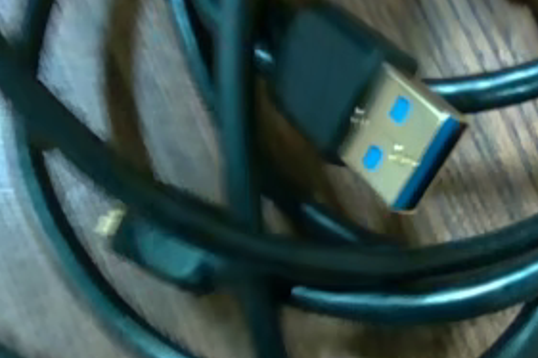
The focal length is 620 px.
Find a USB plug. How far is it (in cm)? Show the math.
Pixel: (381, 127)
Edges: (322, 152), (399, 52)
Size in pixels = sqrt((399 - 322)^2 + (152 - 52)^2) = 126 px
True size ≈ 1.6 cm
Distance = focal length * true size / size in pixels = 620 * 1.6 / 126 = 7.9 cm
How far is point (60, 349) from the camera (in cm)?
11.5
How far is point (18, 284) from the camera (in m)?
0.116
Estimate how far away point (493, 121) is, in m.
0.110
